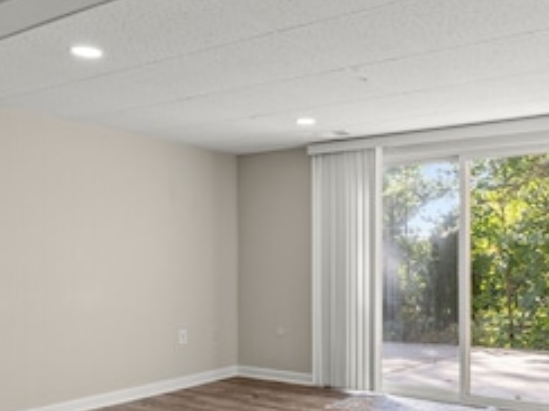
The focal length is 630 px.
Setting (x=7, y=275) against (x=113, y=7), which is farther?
(x=7, y=275)

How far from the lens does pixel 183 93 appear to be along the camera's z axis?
4116 mm

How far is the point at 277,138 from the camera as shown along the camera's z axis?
5.60 meters

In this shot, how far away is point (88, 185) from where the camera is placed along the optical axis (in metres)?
5.19

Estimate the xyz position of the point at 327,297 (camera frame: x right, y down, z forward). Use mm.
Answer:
(507, 861, 5706)

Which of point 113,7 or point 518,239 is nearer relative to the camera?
point 113,7

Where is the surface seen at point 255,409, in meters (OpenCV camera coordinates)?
(-0.13, 1.62, 4.87)

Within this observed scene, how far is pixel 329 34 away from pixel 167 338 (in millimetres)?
3600

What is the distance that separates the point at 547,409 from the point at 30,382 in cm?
382

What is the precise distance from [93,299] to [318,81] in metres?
2.65

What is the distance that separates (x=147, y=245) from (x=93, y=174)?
0.80 meters

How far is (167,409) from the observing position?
16.3 feet

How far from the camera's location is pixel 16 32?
9.33 feet

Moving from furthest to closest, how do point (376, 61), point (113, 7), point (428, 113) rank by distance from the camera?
point (428, 113) > point (376, 61) > point (113, 7)

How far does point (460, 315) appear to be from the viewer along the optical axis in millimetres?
4961

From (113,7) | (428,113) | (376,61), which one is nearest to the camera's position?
(113,7)

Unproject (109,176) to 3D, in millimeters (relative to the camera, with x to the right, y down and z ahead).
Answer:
(-1324, -217, 5341)

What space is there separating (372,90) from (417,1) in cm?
140

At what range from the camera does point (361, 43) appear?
3.10 m

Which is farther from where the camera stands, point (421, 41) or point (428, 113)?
point (428, 113)

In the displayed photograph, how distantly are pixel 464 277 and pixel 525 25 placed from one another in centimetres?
260

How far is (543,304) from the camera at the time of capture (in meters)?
4.68

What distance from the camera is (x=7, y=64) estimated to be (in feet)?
11.9
